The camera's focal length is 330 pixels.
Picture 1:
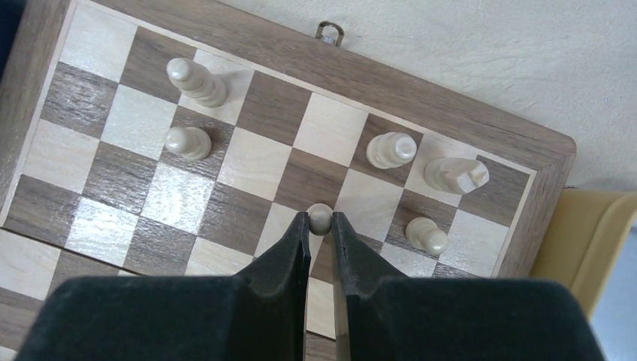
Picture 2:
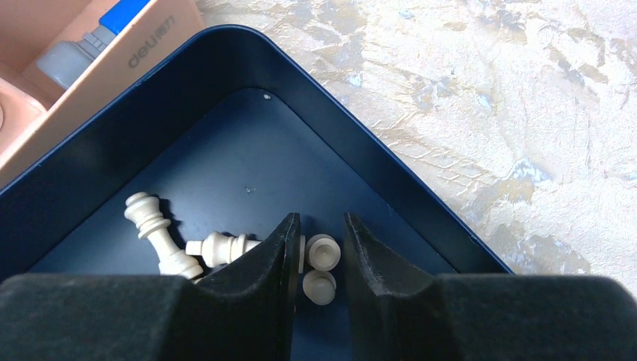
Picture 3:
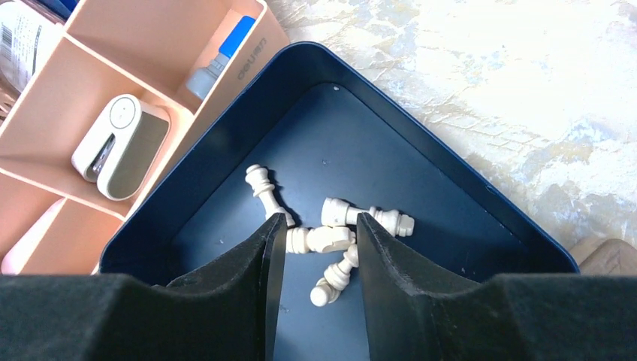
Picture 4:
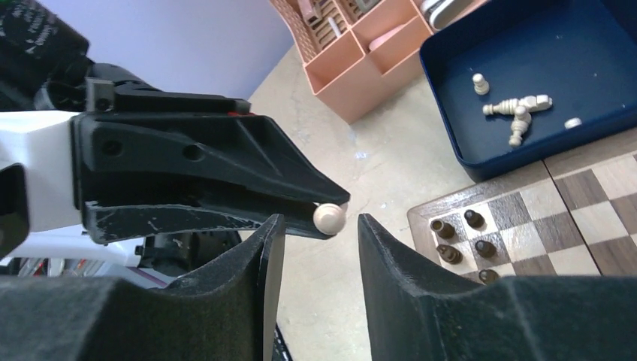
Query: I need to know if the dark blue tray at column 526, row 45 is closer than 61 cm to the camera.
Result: yep
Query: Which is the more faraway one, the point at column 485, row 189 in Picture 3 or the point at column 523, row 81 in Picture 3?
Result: the point at column 523, row 81 in Picture 3
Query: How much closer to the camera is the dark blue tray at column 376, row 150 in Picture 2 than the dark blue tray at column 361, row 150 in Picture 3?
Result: 9.1 cm
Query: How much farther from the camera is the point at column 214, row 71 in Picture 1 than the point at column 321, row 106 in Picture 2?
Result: 2.8 cm
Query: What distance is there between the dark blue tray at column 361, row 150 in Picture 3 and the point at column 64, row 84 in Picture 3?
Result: 17.9 cm
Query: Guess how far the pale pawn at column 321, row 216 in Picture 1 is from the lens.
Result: 14.4 cm
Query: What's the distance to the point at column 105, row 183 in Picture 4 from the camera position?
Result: 15.7 cm
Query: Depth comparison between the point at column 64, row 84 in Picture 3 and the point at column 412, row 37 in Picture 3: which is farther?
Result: the point at column 412, row 37 in Picture 3
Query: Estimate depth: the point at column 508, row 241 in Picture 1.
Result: 17.3 cm
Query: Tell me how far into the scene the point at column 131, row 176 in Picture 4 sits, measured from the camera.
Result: 16.2 cm
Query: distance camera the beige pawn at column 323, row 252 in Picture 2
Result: 14.9 cm
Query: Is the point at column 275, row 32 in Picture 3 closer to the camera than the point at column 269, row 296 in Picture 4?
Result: nope
